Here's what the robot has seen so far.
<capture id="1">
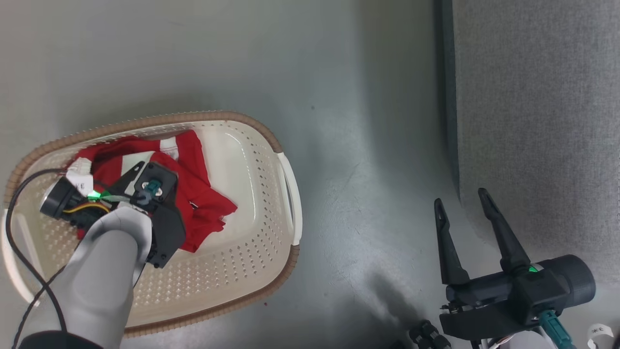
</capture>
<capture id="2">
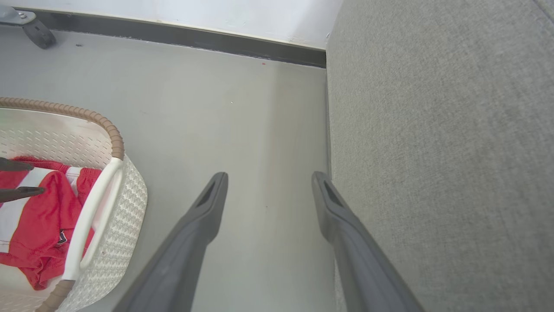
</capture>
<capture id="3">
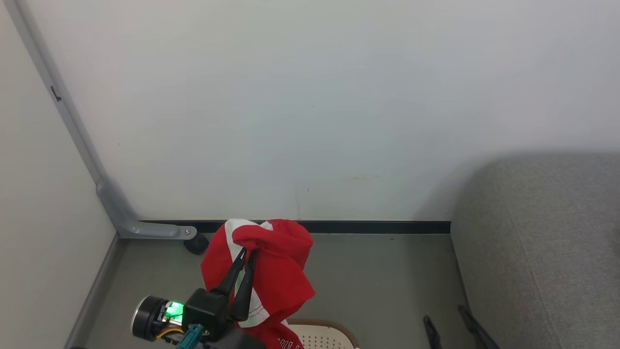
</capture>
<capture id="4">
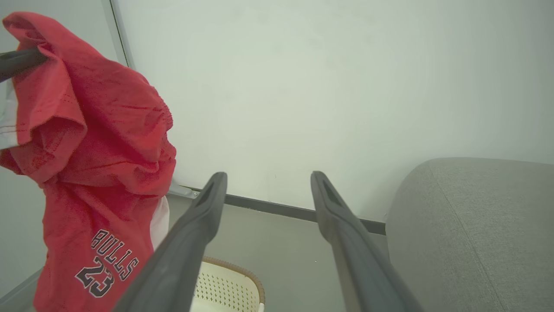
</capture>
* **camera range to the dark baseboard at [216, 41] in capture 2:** 51.1 cm
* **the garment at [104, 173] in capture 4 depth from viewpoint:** 19.1 cm
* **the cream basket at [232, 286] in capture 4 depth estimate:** 48.6 cm
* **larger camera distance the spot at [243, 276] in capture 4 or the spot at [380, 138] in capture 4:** the spot at [380, 138] in capture 4
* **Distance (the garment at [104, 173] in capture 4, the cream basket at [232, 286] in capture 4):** 40.2 cm
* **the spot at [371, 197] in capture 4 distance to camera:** 66.4 cm
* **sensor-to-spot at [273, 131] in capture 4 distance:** 66.4 cm
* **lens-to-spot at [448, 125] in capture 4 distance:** 49.3 cm
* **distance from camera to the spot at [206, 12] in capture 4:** 55.0 cm
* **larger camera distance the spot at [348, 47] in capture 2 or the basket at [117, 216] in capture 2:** the spot at [348, 47] in capture 2
